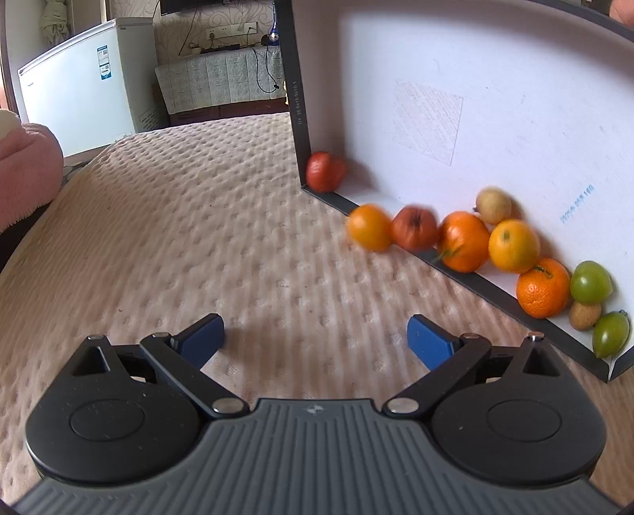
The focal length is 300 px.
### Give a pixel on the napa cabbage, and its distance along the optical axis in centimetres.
Not in this picture

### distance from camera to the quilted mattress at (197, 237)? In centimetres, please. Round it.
22

